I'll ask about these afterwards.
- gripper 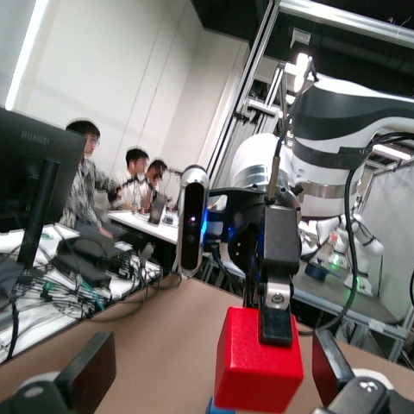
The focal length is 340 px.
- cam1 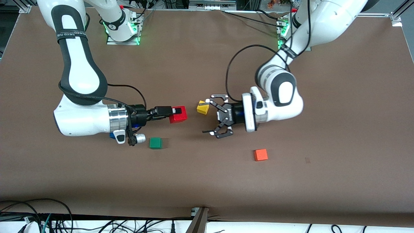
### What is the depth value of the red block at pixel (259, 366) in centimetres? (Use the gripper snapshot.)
25.6

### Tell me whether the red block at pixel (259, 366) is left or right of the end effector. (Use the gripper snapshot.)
right

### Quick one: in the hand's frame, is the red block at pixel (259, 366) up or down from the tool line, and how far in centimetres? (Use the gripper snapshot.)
down: 6.5

